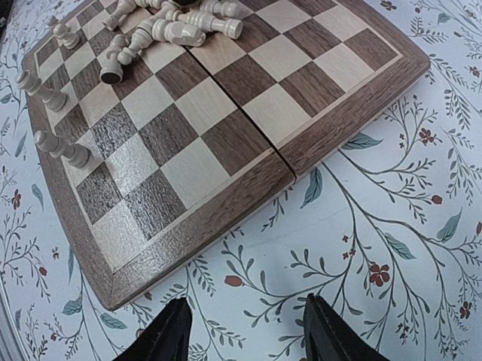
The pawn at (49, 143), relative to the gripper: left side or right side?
left

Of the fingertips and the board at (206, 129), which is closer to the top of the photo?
The board at (206, 129) is closer to the top edge than the fingertips.

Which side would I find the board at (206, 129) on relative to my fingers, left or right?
Left.

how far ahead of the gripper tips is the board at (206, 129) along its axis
Approx. 82 millimetres.

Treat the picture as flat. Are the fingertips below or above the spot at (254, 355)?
In the picture, the fingertips are above the spot at (254, 355).

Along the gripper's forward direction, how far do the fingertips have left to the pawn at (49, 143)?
Roughly 55 millimetres ahead of the tips.

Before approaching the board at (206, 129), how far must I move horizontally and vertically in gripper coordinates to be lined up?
It's 21 millimetres to the left and 51 millimetres up in the gripper's frame.

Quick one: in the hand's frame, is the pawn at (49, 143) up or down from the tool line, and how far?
The gripper's vertical error to the pawn at (49, 143), expressed in its own frame, is 55 millimetres up.

